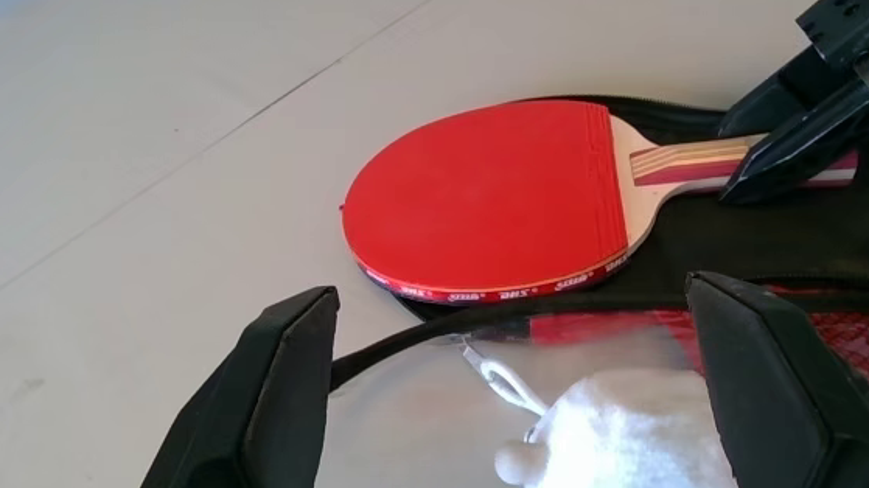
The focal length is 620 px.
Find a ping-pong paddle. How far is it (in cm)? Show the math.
Location: (516, 199)
Edge pixels: (345, 224), (734, 169)
Size in the image = √((734 - 345)² + (224 - 169)²) = 393 px
Physical size ≈ 20.0 cm
Distance = focal length × physical size / size in the image = 620 × 20.0 / 393 = 31.6 cm
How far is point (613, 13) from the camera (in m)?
0.451
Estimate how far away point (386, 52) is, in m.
0.484
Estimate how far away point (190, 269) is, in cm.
36.1
